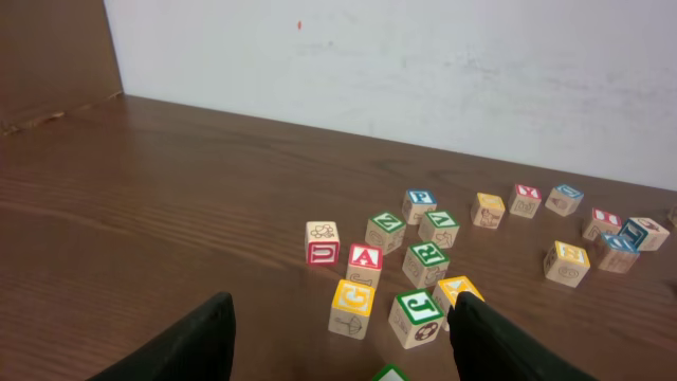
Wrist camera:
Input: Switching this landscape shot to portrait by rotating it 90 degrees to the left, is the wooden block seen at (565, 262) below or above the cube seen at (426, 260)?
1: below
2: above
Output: 2
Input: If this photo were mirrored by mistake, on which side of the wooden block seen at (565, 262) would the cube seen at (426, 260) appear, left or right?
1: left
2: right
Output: 2
